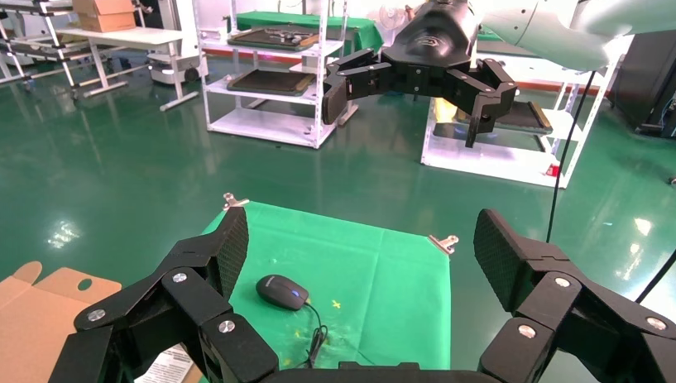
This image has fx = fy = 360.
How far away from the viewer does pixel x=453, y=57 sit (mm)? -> 303 millimetres
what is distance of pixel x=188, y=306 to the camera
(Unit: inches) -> 4 inches
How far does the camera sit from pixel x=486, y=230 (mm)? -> 147 millimetres
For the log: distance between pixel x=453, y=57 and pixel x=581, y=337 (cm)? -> 26 centimetres
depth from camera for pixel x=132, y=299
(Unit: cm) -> 10 centimetres
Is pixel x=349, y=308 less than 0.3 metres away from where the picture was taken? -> no
